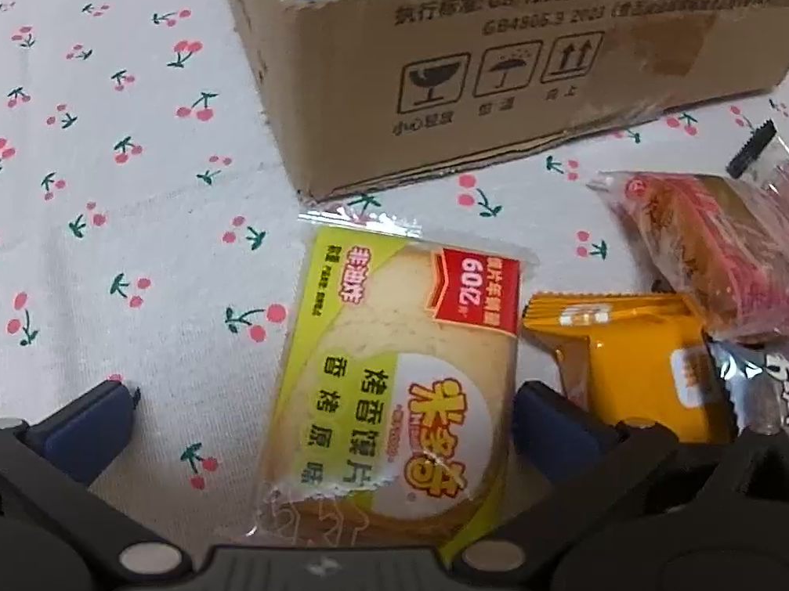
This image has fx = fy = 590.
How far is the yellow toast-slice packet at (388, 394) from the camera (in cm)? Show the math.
True span ≈ 5.5 cm
Edges: (281, 378), (509, 413)
Span in pixels = √((509 - 281)² + (413 - 378)²) = 231 px
Depth = focal length × true span / span in pixels = 590 × 5.5 / 231 = 14.0 cm
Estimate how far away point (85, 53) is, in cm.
22.8
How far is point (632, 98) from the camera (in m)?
0.187
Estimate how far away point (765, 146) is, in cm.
20.1
